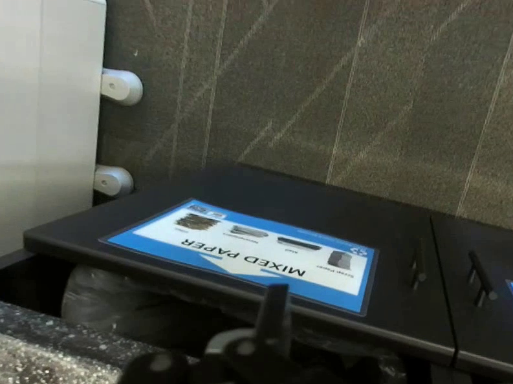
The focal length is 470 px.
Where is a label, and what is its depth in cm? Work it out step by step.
Location: (204, 236)
Edge pixels: (150, 220), (368, 282)
Apparent size = √((368 - 150)² + (282 - 220)²) = 227 px
Real size ≈ 27.6 cm
Depth = focal length × real size / apparent size = 470 × 27.6 / 227 = 57.1 cm
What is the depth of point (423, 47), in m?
1.001
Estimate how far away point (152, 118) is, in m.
1.140
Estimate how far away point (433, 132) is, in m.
1.045
